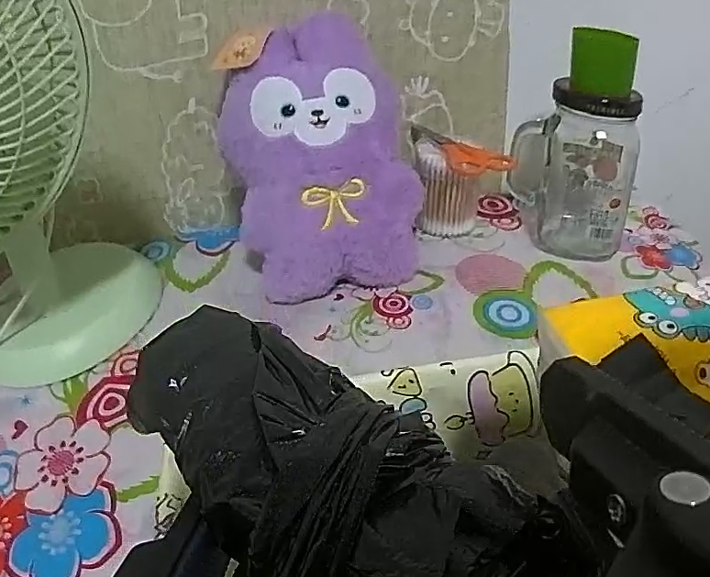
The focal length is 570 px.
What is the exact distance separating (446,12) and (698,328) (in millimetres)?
426

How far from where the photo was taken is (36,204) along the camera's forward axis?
0.294m

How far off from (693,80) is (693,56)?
28 millimetres

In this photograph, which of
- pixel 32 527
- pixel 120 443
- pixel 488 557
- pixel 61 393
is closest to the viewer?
pixel 488 557

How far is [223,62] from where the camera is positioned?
0.405 meters

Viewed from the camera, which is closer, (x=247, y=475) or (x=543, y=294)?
(x=247, y=475)

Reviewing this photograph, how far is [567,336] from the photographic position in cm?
11.1

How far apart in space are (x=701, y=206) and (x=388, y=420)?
673 millimetres

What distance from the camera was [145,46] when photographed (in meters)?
0.420

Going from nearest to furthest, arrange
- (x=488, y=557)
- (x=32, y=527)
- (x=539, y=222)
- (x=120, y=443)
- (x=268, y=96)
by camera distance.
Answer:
(x=488, y=557)
(x=32, y=527)
(x=120, y=443)
(x=268, y=96)
(x=539, y=222)

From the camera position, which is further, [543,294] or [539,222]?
[539,222]

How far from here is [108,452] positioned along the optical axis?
306 mm

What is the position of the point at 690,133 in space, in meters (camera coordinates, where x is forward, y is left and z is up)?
(0.547, -0.378, 0.187)

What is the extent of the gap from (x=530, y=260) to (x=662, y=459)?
39.1 cm

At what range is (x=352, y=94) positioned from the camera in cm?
39.8

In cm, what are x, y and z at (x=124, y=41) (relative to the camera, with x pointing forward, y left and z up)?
(41.4, 19.4, 21.0)

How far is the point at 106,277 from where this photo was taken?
427 mm

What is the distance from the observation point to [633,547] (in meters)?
0.058

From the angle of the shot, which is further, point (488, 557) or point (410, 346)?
point (410, 346)

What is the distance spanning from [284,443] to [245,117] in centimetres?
34.0

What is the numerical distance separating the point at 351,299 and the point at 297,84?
0.164m

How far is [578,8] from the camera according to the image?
458 millimetres

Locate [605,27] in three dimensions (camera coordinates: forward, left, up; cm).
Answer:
(47.0, -23.8, 26.2)
